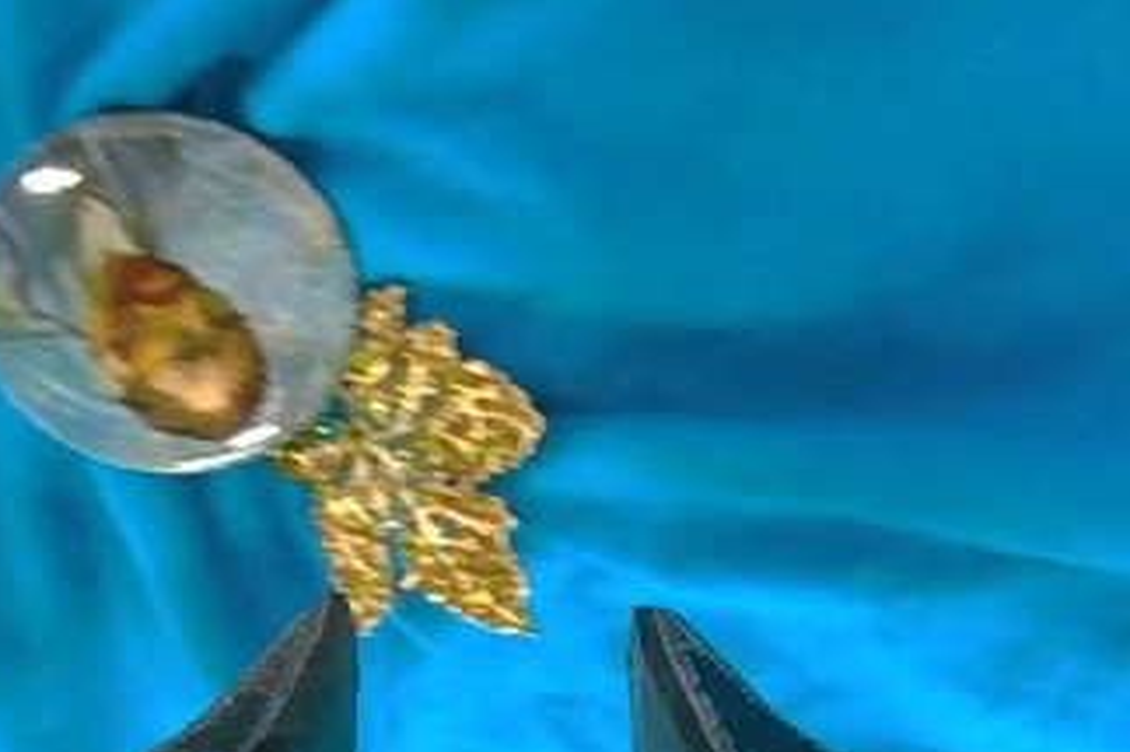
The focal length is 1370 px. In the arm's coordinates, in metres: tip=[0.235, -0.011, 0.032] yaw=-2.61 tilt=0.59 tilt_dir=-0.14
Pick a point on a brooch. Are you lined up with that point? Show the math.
Brooch: pixel (173, 316)
Going straight down, the gripper lands at: (557, 560)
Error right in the picture ≈ -0.044 m
Error up in the picture ≈ 0.027 m
Picture right, in the arm's axes = (cos(yaw), sin(yaw)) = (cos(-2.61), sin(-2.61)) = (-0.862, -0.507)
Picture up, in the arm's axes = (-sin(yaw), cos(yaw)) = (0.507, -0.862)
Move = error right * picture right + error up * picture up = -0.044 * (-0.862, -0.507) + 0.027 * (0.507, -0.862) = (0.052, -0.001) m
Target = tip + move = (0.235, -0.011) + (0.052, -0.001) = (0.287, -0.012) m
Distance to move = sqrt(0.052^2 + (-0.001)^2) = 0.052 m
Lined up (within 0.02 m)? 0.052 >= 0.02, so no
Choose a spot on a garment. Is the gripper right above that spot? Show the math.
Garment: pixel (995, 82)
Going straight down, the gripper lands at: (557, 560)
Error right in the picture ≈ 0.040 m
Error up in the picture ≈ 0.061 m
Picture right, in the arm's axes = (cos(yaw), sin(yaw)) = (cos(-2.61), sin(-2.61)) = (-0.862, -0.507)
Picture up, in the arm's axes = (-sin(yaw), cos(yaw)) = (0.507, -0.862)
Move = error right * picture right + error up * picture up = 0.040 * (-0.862, -0.507) + 0.061 * (0.507, -0.862) = (-0.004, -0.073) m
Target = tip + move = (0.235, -0.011) + (-0.004, -0.073) = (0.231, -0.084) m
Distance to move = sqrt((-0.004)^2 + (-0.073)^2) = 0.073 m
Lined up (within 0.02 m)? 0.073 >= 0.02, so no
